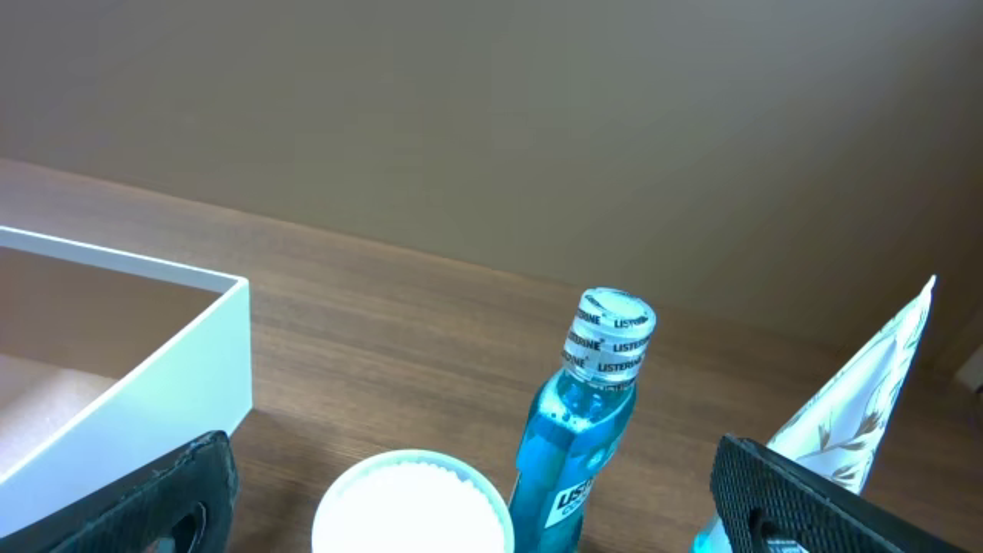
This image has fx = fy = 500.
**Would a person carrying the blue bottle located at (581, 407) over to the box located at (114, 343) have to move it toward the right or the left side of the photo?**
Left

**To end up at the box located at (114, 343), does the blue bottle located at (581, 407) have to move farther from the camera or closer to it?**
Farther

